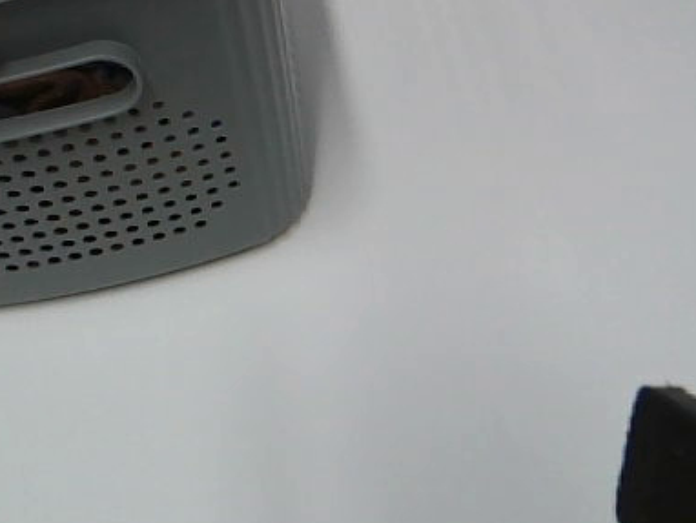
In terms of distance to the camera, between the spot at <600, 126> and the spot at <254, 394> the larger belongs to the spot at <600, 126>.
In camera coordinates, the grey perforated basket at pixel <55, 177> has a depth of thirty-seven centimetres.
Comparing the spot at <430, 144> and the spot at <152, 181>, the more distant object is the spot at <430, 144>.
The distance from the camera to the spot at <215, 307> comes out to forty-four centimetres.
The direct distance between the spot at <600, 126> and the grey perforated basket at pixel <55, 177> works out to twenty-nine centimetres.
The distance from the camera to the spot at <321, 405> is forty-one centimetres.
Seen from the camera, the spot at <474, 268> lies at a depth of forty-four centimetres.
